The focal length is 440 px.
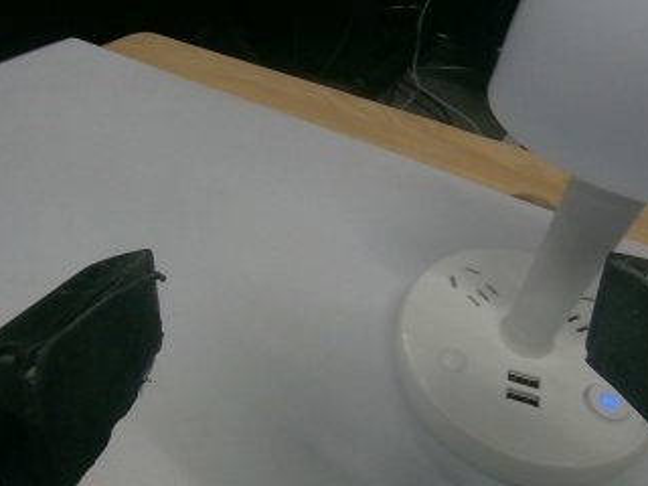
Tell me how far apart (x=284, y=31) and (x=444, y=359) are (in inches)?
63.92

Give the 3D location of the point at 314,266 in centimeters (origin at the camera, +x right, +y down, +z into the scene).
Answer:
(-0.5, 1.4, 27.2)

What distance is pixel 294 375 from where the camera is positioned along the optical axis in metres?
0.222

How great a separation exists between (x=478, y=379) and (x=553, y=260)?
6.2 cm

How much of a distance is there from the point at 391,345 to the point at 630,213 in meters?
0.131

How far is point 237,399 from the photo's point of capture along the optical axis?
21.3cm

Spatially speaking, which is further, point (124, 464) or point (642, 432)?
point (124, 464)

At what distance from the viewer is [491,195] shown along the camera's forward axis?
31.9cm

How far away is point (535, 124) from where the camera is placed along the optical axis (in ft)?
0.375

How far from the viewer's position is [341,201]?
0.314 meters

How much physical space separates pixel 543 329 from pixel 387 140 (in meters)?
0.259

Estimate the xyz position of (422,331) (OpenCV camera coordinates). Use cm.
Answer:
(4.6, 4.1, 20.5)

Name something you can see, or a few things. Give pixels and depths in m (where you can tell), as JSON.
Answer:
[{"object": "USB ports", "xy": [523, 389], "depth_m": 0.184}, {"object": "lit blue button", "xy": [610, 401]}, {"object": "globe shade", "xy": [638, 92], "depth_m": 0.093}]

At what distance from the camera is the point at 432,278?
226 millimetres

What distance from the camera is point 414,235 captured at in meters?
0.291

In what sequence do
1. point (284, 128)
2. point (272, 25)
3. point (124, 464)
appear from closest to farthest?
point (124, 464), point (284, 128), point (272, 25)

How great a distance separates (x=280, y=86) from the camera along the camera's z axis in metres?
0.477
